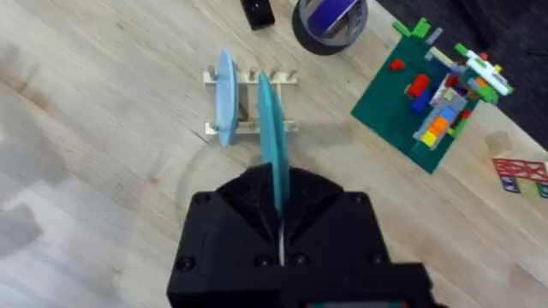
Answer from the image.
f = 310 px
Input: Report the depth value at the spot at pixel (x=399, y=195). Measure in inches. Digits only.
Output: 18.8
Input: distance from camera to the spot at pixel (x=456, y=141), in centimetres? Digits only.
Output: 49.0
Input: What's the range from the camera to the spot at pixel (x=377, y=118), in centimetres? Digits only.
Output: 46.7
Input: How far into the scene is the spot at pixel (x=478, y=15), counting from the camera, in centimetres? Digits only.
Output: 140.2
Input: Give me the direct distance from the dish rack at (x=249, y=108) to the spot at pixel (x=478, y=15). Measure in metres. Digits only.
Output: 1.453
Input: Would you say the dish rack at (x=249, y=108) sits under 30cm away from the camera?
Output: No.
